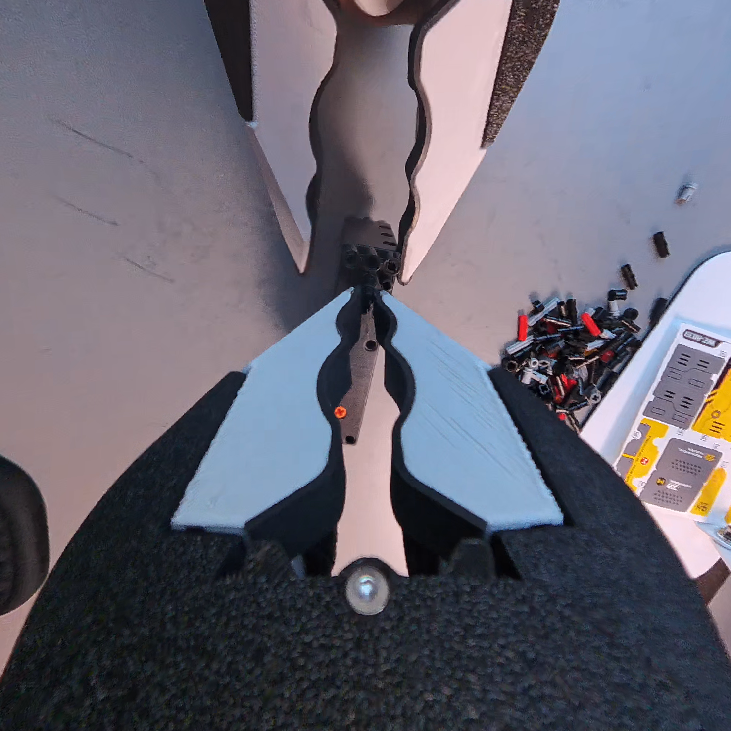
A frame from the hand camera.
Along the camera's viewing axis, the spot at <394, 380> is 11cm out.
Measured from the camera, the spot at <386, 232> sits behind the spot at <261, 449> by 11cm.
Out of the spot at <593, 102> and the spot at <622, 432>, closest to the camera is the spot at <593, 102>.
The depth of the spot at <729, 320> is 25cm.
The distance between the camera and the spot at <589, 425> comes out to 28cm.
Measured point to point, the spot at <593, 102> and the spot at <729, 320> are 17cm apart.
